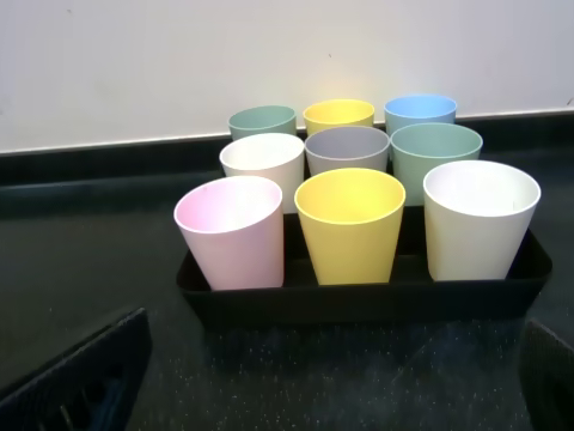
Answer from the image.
Am I right that the black tray @ (365, 298) is closer to the camera than the spot at (10, 129), or not? Answer yes or no. yes
Answer this for the image: the spot at (176, 249) closer to the camera than the spot at (446, 321)? Answer yes or no. no
What's the z-distance of the spot at (107, 226) from the camera? 443 mm, roughly.
If I'm looking through this camera, how far away is the spot at (104, 400)? The depth is 87 mm.
What depth does the camera see the spot at (25, 116) at? Around 501 mm.
What depth would a depth sensor at the camera report for the spot at (160, 237)? Looks like 413 mm.
how far between the spot at (160, 237) and the black tray @ (365, 298) About 239 mm apart.
